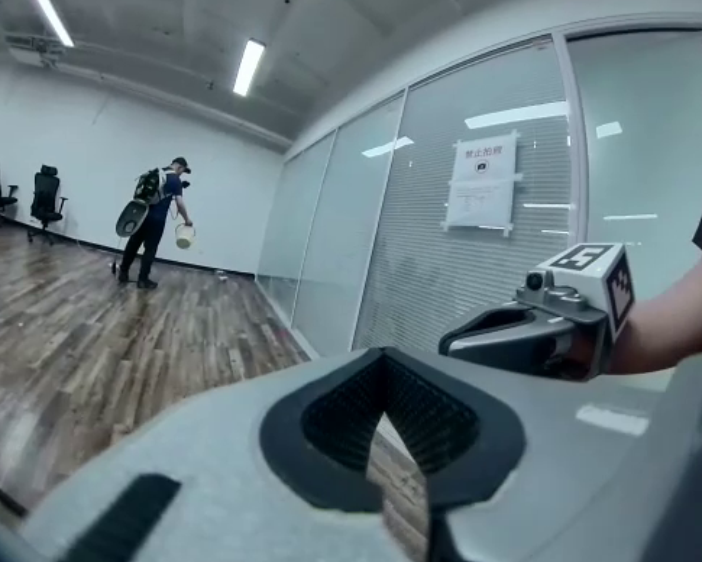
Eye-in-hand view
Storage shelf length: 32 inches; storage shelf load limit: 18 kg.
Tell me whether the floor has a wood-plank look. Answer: Yes, the floor has a wood-plank look.
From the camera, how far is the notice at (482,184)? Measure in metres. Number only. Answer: 0.85
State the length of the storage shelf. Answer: The storage shelf is 32 inches long.
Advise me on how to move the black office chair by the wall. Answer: Hold it by the backrest and roll it slowly across the floor, keeping it upright.
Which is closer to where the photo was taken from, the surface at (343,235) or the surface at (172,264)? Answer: surface at (343,235)
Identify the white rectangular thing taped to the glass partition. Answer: It is a paper notice with a camera symbol and printed text.
